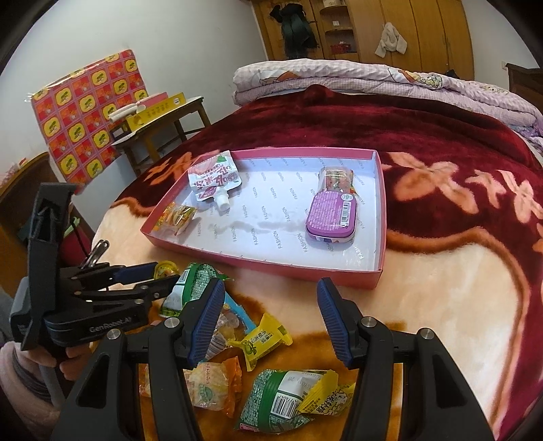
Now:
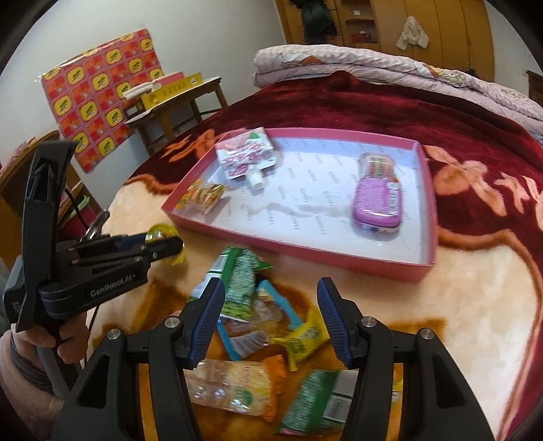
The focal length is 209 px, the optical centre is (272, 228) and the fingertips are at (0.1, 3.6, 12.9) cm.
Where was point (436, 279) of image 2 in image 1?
[392, 285]
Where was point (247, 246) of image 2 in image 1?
[211, 262]
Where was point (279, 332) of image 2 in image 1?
[237, 336]
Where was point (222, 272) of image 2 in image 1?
[185, 284]
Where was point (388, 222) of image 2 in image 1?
[339, 232]
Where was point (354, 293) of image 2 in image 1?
[306, 301]
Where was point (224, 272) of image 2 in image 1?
[186, 284]
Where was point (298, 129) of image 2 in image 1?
[262, 149]
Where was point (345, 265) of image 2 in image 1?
[297, 276]
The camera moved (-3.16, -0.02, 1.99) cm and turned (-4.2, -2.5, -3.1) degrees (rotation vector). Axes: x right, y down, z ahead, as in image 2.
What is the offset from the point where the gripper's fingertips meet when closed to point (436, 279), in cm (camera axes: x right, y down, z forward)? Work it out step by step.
Match in image 1: (392, 285)
Lens distortion: too large to triangulate
Estimated depth ≈ 13.3 cm
Right of the camera ≈ 13.9 cm
Down from the camera ≈ 4.4 cm
From the fingertips = (right, down, depth) - fingertips = (13.9, 4.4, 13.3) - (0.1, 3.6, 12.9) = (13.8, 0.8, 0.4) cm
Between the fingers? no
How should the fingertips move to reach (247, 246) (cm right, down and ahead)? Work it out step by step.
Match in image 1: (211, 262)
Lens distortion: too large to triangulate
Estimated depth ≈ 20.2 cm
Right of the camera = (x - centre x) · depth / focal length = (247 - 272) · 20.2 / 209 = -2.4 cm
Down from the camera = (y - centre y) · depth / focal length = (246 - 228) · 20.2 / 209 = 1.7 cm
From the fingertips = (right, down, depth) - fingertips = (-2.4, 1.7, 20.2) - (0.1, 3.6, 12.9) = (-2.5, -1.9, 7.3) cm
Between the fingers? no
